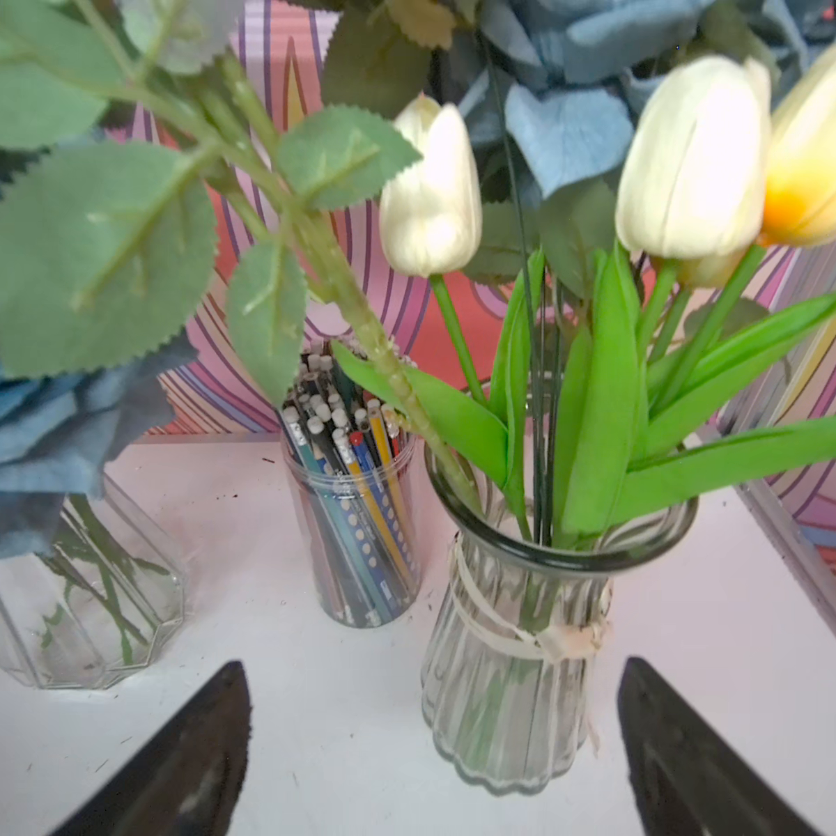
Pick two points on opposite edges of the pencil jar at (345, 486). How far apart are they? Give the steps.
Actual span ≈ 6.8 cm
Endpoints: (297, 499), (408, 470)
Span in the image = √((408 − 297)² + (499 − 470)²) = 115 px
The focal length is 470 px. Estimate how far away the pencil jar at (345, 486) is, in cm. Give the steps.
Distance = focal length × actual span / span in the image = 470 × 6.8 / 115 = 27.8 cm
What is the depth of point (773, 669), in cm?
33.2
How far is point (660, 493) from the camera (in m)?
0.151
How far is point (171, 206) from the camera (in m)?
0.080
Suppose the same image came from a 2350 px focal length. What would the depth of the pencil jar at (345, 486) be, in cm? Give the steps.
Distance = focal length × actual span / span in the image = 2350 × 6.8 / 115 = 139.0 cm
